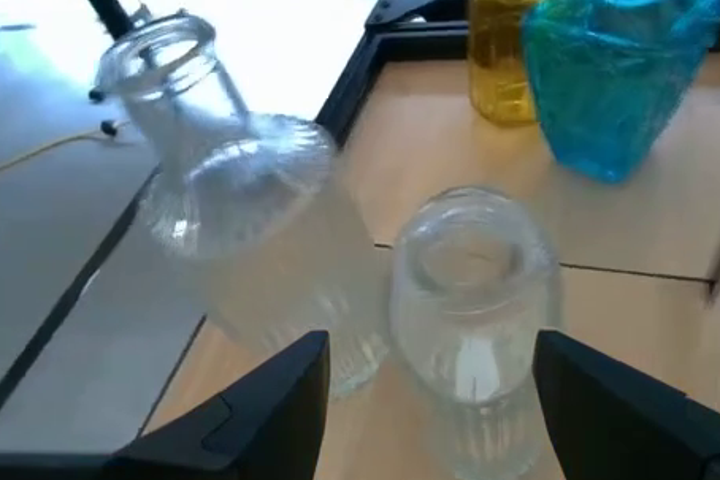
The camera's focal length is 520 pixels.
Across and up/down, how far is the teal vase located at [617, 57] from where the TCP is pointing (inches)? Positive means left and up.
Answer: -3.6, +2.5
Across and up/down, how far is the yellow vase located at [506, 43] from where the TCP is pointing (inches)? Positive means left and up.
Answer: -2.3, +2.9
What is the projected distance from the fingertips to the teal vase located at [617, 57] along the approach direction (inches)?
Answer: 5.6
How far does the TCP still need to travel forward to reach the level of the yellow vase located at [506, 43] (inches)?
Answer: 8.5
